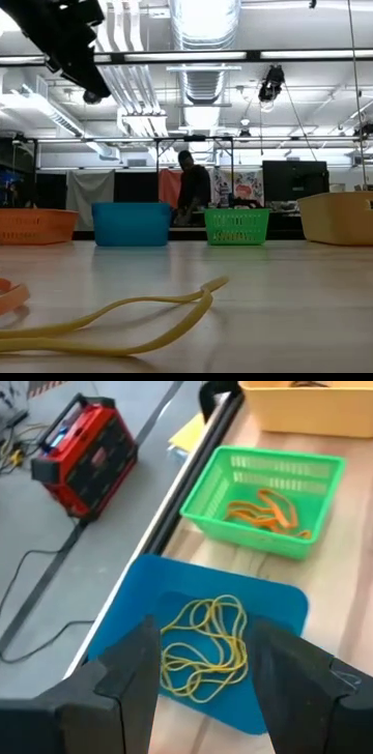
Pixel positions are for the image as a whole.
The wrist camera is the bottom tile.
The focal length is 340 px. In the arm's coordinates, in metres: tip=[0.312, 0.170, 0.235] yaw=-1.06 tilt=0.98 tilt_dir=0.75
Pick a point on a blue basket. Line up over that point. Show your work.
Blue basket: at (223, 624)
Going straight down, the gripper lands at: (277, 734)
Error right in the image: about -0.038 m
Error up in the image: about 0.107 m
Image right, in the arm's axes = (cos(yaw), sin(yaw)) = (cos(-1.06), sin(-1.06)) = (0.489, -0.872)
Image up, in the arm's axes = (-sin(yaw), cos(yaw)) = (0.872, 0.489)
Move = error right * image right + error up * image up = -0.038 * (0.489, -0.872) + 0.107 * (0.872, 0.489) = (0.075, 0.085) m
Goal = tip + move = (0.312, 0.170) + (0.075, 0.085) = (0.387, 0.255) m
Length of the move = sqrt(0.075^2 + 0.085^2) = 0.113 m
Lined up already (within 0.02 m)? 0.113 >= 0.02, so no
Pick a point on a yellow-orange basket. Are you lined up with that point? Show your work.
Yellow-orange basket: at (326, 407)
Going straight down, the gripper lands at: (277, 734)
Error right in the image: about 0.120 m
Error up in the image: about 0.337 m
Image right, in the arm's axes = (cos(yaw), sin(yaw)) = (cos(-1.06), sin(-1.06)) = (0.489, -0.872)
Image up, in the arm's axes = (-sin(yaw), cos(yaw)) = (0.872, 0.489)
Move = error right * image right + error up * image up = 0.120 * (0.489, -0.872) + 0.337 * (0.872, 0.489) = (0.353, 0.060) m
Goal = tip + move = (0.312, 0.170) + (0.353, 0.060) = (0.665, 0.230) m
Length of the move = sqrt(0.353^2 + 0.060^2) = 0.358 m
Lined up (within 0.02 m)? 0.358 >= 0.02, so no
